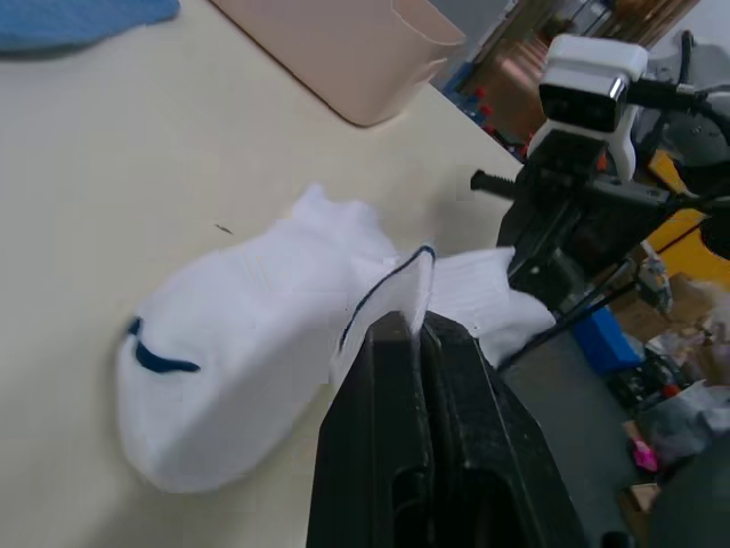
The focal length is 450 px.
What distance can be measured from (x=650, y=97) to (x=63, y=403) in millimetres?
276

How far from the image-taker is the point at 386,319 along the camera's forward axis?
8.5 cm

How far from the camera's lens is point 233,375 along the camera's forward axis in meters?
0.186

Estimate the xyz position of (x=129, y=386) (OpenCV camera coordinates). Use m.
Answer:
(-0.086, 0.040, 0.163)

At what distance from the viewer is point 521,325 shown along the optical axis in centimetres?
17.5

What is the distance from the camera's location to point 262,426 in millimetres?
181

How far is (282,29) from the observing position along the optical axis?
1.250 ft

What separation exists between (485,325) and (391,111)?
0.335 meters

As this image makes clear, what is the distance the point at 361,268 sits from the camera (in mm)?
274

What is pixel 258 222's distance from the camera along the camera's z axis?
0.852ft

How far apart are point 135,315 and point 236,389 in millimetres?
51

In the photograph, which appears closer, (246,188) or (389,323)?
(389,323)

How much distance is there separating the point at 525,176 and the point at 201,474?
0.226m

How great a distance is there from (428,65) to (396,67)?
1.90 inches

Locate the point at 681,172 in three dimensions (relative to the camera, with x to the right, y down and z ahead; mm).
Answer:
(230, -75, 325)

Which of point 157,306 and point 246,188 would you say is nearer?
point 157,306

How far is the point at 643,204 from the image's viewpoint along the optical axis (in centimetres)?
23.1

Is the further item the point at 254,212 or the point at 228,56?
the point at 228,56

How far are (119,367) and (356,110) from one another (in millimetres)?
301

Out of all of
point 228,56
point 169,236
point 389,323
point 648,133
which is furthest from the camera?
point 228,56

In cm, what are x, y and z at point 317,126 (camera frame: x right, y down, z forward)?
(-4.1, -12.5, 37.7)

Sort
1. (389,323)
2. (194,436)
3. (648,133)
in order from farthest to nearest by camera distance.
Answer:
1. (648,133)
2. (194,436)
3. (389,323)

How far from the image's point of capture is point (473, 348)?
7.5 centimetres
